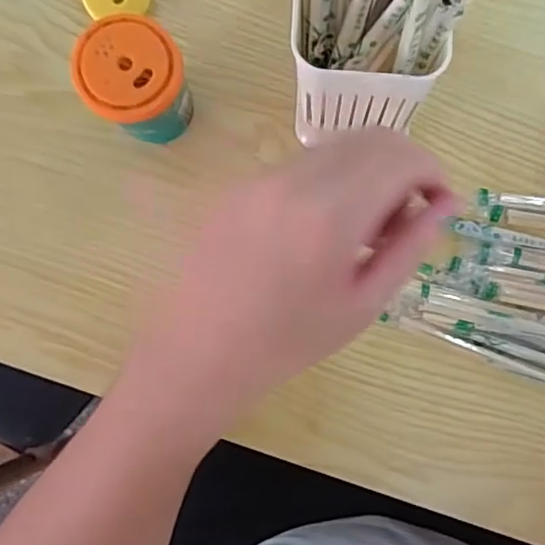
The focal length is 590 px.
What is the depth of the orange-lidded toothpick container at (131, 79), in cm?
36.1
